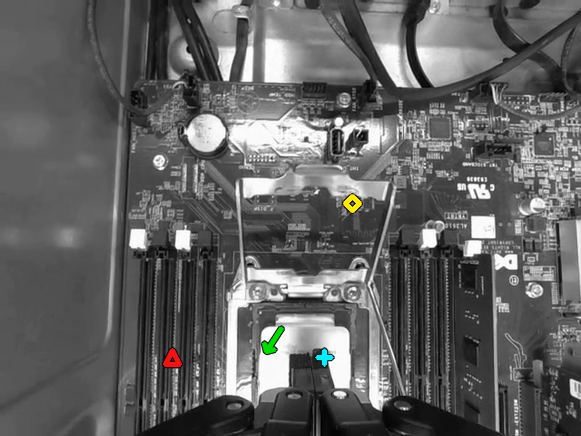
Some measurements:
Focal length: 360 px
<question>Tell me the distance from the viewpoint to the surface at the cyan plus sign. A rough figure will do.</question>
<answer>155 millimeters</answer>
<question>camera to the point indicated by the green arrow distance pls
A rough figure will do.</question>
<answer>170 millimeters</answer>
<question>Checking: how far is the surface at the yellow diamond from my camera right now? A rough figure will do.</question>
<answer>186 millimeters</answer>
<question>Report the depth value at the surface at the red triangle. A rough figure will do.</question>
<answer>175 millimeters</answer>
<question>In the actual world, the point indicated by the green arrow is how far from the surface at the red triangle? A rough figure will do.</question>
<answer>46 millimeters</answer>
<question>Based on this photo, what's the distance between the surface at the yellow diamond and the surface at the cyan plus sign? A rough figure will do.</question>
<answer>77 millimeters</answer>
